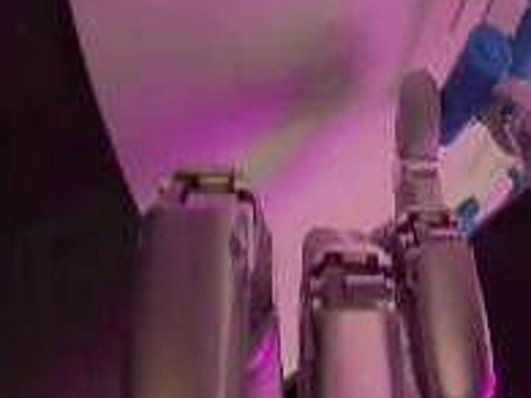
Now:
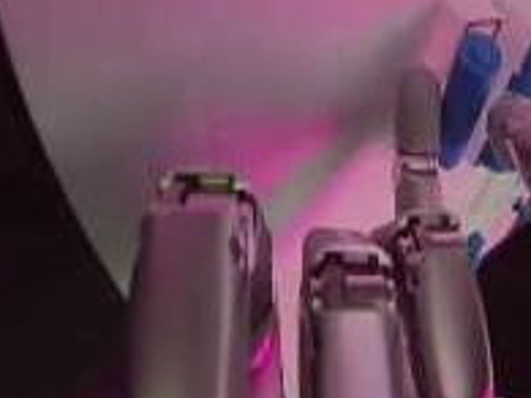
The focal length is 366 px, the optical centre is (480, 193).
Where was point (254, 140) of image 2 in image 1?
[268, 95]
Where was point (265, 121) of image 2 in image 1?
[279, 77]
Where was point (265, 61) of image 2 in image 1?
[282, 22]
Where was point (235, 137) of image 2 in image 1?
[251, 92]
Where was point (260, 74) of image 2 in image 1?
[276, 34]
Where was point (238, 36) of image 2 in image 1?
out of view
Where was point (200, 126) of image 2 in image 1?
[220, 81]
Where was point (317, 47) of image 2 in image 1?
[328, 11]
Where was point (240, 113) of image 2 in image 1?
[257, 69]
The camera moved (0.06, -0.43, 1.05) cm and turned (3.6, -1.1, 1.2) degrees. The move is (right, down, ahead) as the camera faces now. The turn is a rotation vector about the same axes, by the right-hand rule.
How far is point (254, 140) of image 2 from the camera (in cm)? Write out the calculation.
Match in image 1: (268, 95)
Lens distortion: too large to triangulate
Estimated depth ≈ 9.2 cm
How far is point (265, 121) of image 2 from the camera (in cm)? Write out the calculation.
Match in image 1: (279, 77)
Lens distortion: too large to triangulate
Estimated depth ≈ 9.1 cm
